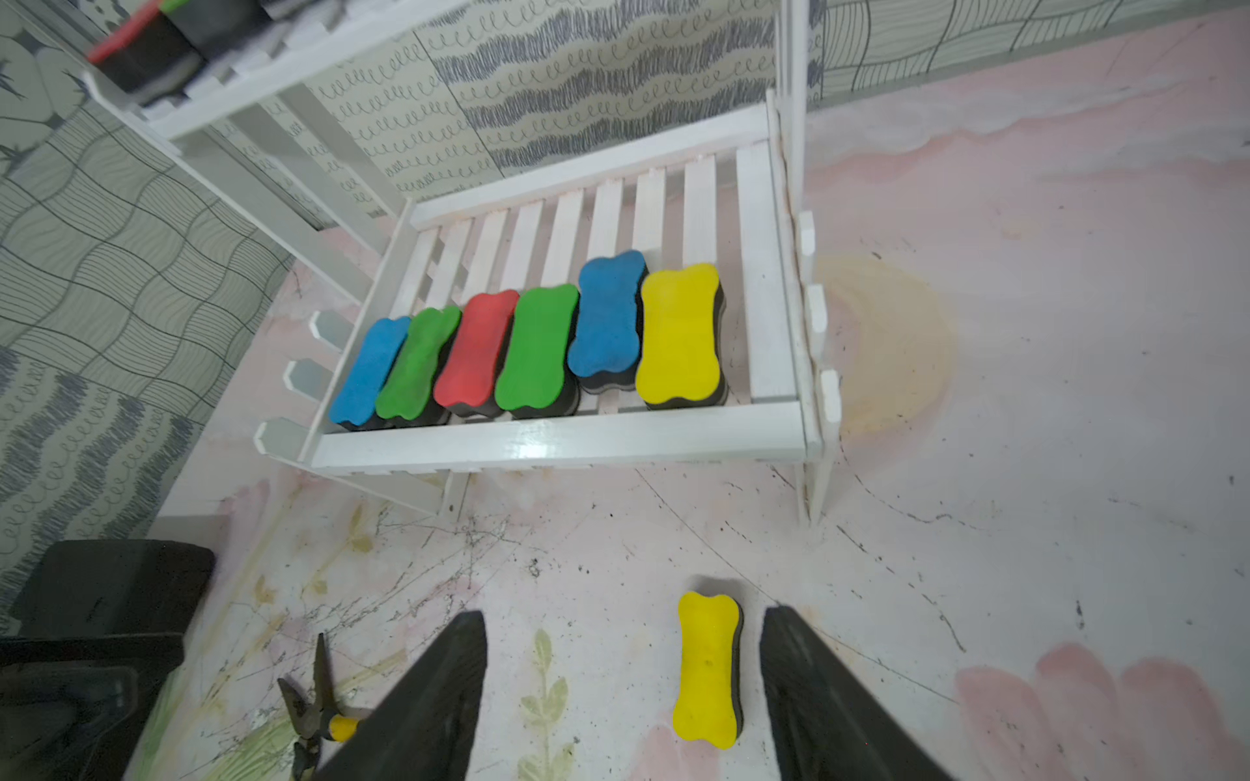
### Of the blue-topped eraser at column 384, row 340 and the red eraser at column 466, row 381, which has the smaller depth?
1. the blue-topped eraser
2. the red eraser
2

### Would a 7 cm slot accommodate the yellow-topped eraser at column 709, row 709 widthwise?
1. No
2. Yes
2

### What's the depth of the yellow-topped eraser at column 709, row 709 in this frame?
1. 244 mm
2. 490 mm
1

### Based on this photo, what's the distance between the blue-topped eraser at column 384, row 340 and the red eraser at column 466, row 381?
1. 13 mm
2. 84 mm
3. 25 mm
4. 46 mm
2

